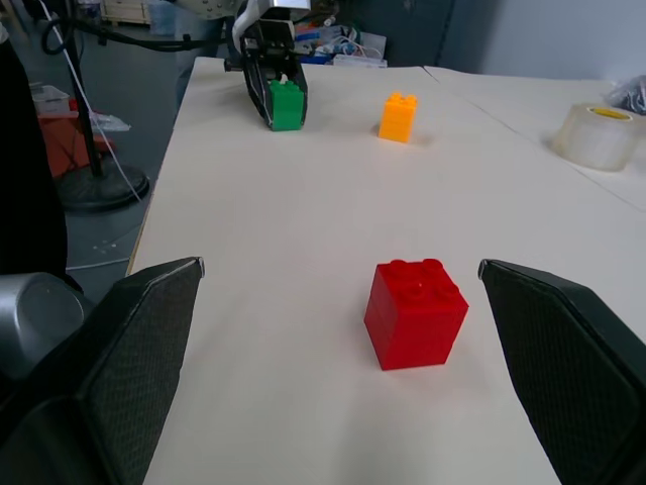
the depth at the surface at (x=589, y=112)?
40.3 cm or so.
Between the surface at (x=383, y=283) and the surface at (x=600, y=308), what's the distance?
Close to 10.7 cm.
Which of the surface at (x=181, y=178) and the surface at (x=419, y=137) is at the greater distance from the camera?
Looks like the surface at (x=419, y=137).
